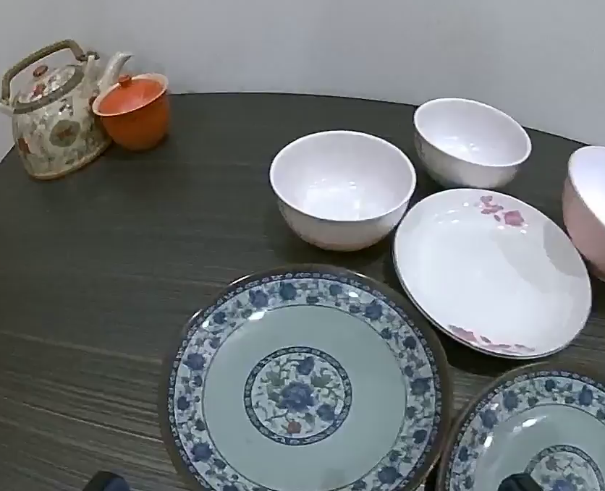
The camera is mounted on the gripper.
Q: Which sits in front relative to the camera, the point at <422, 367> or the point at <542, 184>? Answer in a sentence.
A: Between the point at <422, 367> and the point at <542, 184>, the one that comes first in depth is the point at <422, 367>.
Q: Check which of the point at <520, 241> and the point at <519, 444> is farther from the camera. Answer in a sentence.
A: Of the pair the point at <520, 241> and the point at <519, 444>, the one farther out is the point at <520, 241>.
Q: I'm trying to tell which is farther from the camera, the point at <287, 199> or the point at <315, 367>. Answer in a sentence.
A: Between the point at <315, 367> and the point at <287, 199>, the one that lies farther from the camera is the point at <287, 199>.
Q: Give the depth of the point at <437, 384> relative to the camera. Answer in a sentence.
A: The point at <437, 384> has a depth from the camera of 11.6 in.
